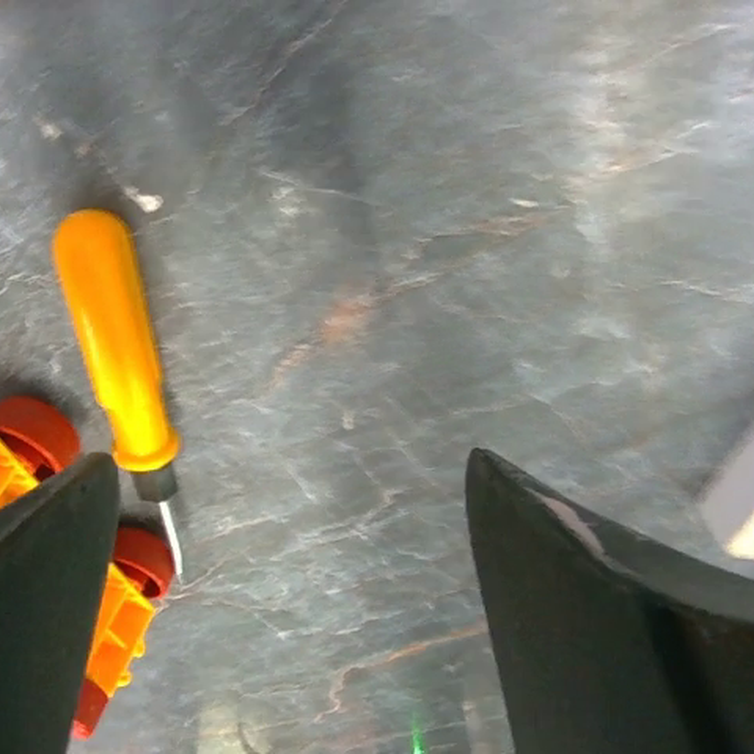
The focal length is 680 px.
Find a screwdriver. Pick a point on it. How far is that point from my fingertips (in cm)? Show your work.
Where the fingertips would meet: at (289, 464), depth: about 14.9 cm
Screwdriver: at (90, 244), depth: about 15.2 cm
Forward = object depth - fingertip depth = 15.2 - 14.9 = 0.3 cm
Right of the fingertips: about -4.5 cm
Down from the fingertips: about -4.9 cm
Total distance = sqrt(forward^2 + right^2 + down^2) = sqrt(0.3^2 + (-4.5)^2 + (-4.9)^2) = 6.7 cm
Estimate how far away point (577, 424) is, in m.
0.198
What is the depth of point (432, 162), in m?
0.146
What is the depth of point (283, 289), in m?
0.169
